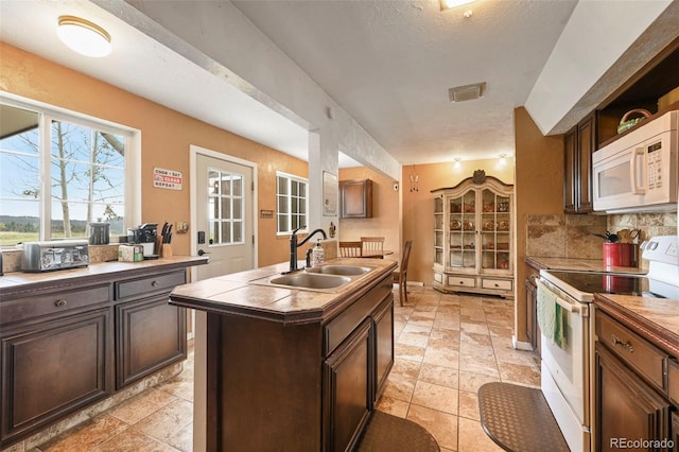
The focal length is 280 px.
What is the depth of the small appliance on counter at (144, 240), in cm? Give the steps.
Opposite edges: (146, 223), (146, 258)
Physical size ≈ 30.3 cm
Size in the image = 258 - 223 = 35 px
Depth = focal length × physical size / size in the image = 280 × 30.3 / 35 = 242.4 cm
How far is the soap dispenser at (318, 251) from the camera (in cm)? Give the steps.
Opposite edges: (318, 239), (317, 265)
Physical size ≈ 19.7 cm
Size in the image = √((318 - 317)² + (265 - 239)²) = 26 px
Depth = focal length × physical size / size in the image = 280 × 19.7 / 26 = 212.2 cm
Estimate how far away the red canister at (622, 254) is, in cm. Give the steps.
Opposite edges: (602, 253), (637, 253)
Physical size ≈ 27.7 cm
Size in the image = 637 - 602 = 35 px
Depth = focal length × physical size / size in the image = 280 × 27.7 / 35 = 221.6 cm
